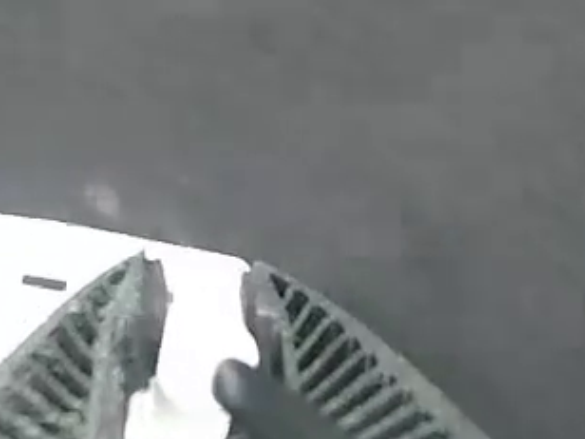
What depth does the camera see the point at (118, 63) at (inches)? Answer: 5.2 inches
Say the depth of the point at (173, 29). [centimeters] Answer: 13.3 centimeters
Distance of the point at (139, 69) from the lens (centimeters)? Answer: 13.3 centimeters
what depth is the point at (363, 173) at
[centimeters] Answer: 13.8 centimeters
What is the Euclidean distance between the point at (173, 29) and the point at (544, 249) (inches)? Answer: 2.8 inches
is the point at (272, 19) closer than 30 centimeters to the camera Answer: yes
